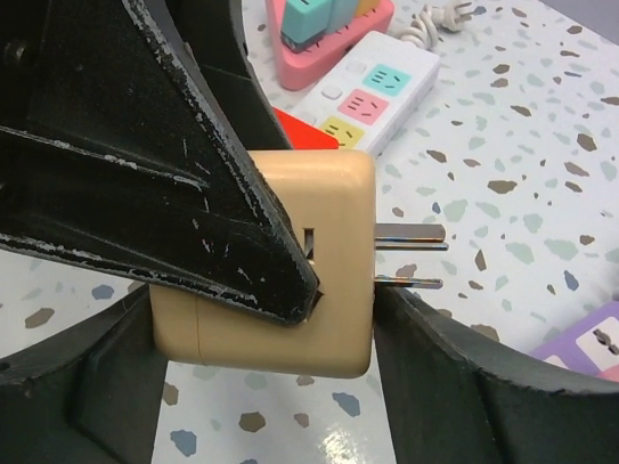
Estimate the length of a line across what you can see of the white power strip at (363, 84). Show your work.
Physical size ≈ 8.1 cm
Edges: (337, 64), (407, 118)
Size in the image = √((407 - 337)² + (118 - 64)²) = 88 px
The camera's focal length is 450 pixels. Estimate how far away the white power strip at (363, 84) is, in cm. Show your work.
Distance from the camera = focal length × physical size / size in the image = 450 × 8.1 / 88 = 41.4 cm
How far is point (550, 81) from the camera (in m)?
0.44
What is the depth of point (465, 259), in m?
0.34
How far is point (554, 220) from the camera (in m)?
0.35
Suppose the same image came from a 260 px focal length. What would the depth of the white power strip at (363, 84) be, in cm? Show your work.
Distance from the camera = focal length × physical size / size in the image = 260 × 8.1 / 88 = 23.9 cm
